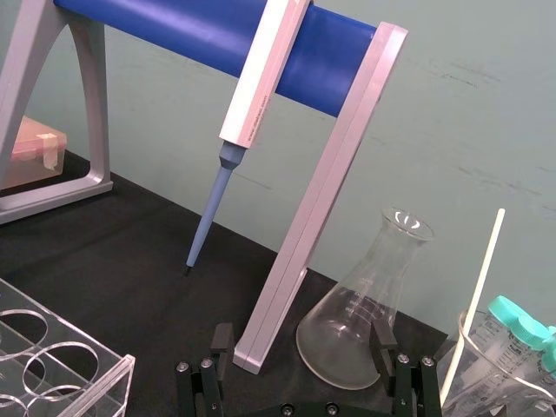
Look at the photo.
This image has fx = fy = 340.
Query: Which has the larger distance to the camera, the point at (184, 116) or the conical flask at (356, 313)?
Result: point at (184, 116)
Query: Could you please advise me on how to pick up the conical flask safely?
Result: Please grip it gently but securely and keep it upright, as it could break if squeezed or knocked.
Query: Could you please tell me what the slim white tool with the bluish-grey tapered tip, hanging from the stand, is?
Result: A laboratory pipette
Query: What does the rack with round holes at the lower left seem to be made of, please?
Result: It seems to be made of clear plastic, such as acrylic.
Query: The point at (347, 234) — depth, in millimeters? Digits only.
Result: 682
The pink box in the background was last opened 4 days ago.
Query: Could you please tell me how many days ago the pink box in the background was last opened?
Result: It was last opened 4 days ago.
